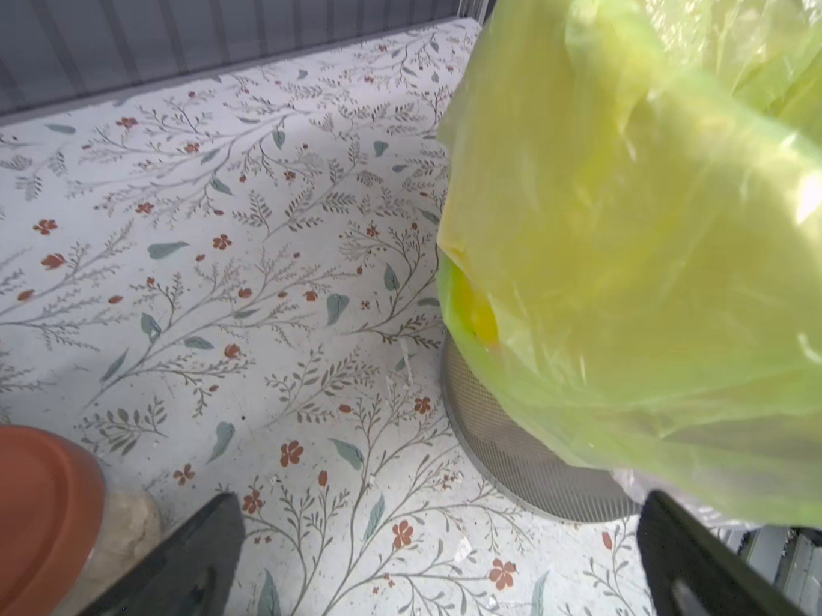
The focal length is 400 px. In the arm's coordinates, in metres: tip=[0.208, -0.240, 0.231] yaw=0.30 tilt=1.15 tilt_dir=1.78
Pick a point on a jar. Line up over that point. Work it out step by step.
Jar: at (3, 530)
Going straight down, the gripper lands at: (375, 586)
Offset right in the picture ≈ -0.154 m
Offset up in the picture ≈ 0.009 m
Picture right, in the arm's axes = (cos(yaw), sin(yaw)) = (cos(0.30), sin(0.30)) = (0.955, 0.296)
Picture up, in the arm's axes = (-sin(yaw), cos(yaw)) = (-0.296, 0.955)
Move = offset right × picture right + offset up × picture up = -0.154 × (0.955, 0.296) + 0.009 × (-0.296, 0.955) = (-0.150, -0.037) m
Target = tip + move = (0.208, -0.240) + (-0.150, -0.037) = (0.058, -0.277) m
Length of the move = √((-0.150)² + (-0.037)²) = 0.154 m
Lined up to begin with (within 0.02 m)? 0.154 ≥ 0.02, so no
